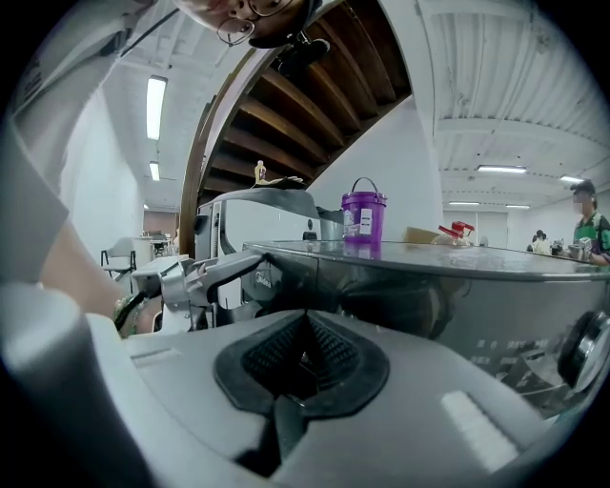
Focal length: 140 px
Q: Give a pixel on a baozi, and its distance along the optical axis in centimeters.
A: I can't spot any baozi.
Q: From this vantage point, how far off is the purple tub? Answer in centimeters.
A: Estimated at 45.2 centimetres.
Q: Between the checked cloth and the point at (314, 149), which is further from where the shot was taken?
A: I'd need a view that shows the checked cloth, and this one doesn't.
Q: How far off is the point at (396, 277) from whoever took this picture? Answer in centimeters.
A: Estimated at 9.7 centimetres.
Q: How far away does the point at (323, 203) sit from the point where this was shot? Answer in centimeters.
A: It's roughly 177.2 centimetres from the lens.
